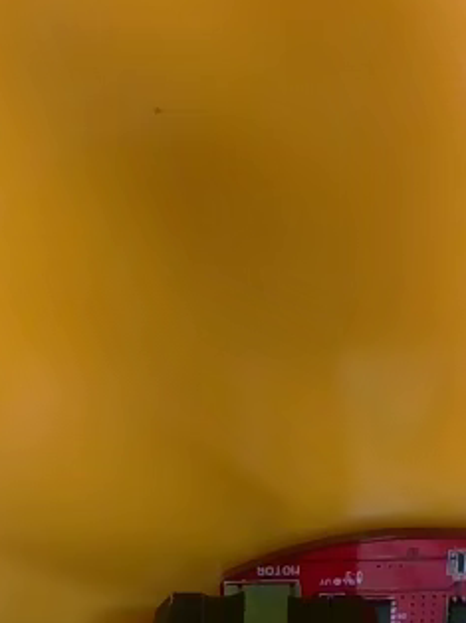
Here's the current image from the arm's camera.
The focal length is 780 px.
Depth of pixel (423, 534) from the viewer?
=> 10.7 centimeters
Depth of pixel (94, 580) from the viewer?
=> 11.3 centimeters
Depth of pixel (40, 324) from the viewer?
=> 8.8 centimeters
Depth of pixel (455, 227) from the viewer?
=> 8.1 centimeters
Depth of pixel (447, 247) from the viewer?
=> 8.3 centimeters
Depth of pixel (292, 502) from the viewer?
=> 10.4 centimeters
